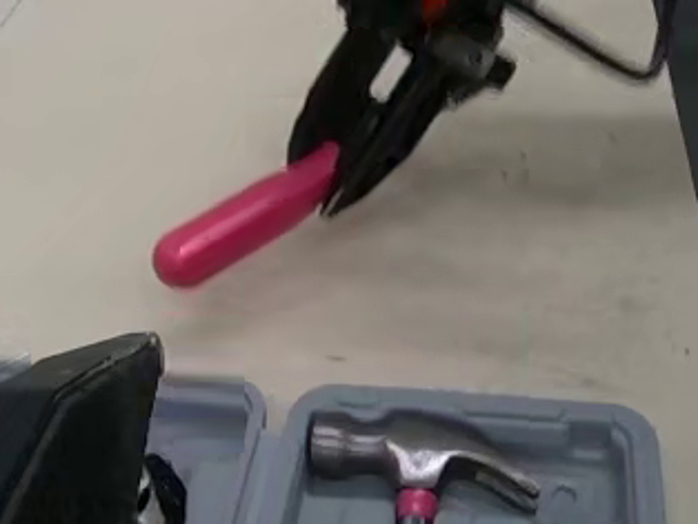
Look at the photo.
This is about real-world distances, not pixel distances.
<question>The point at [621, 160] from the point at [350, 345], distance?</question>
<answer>15 cm</answer>
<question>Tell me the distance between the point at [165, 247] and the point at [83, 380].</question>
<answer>25 cm</answer>
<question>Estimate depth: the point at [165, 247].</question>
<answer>32 cm</answer>
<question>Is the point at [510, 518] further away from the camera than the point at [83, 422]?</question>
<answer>Yep</answer>
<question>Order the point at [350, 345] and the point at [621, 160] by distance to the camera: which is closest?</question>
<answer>The point at [350, 345]</answer>
